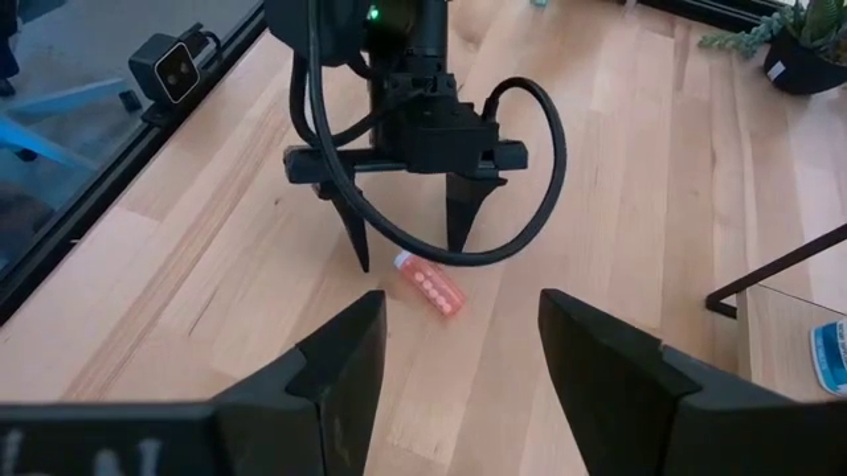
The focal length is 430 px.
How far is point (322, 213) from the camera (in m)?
0.377
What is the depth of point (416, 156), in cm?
26.5
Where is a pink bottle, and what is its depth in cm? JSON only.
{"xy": [425, 275], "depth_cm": 35.8}
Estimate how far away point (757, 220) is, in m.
0.433
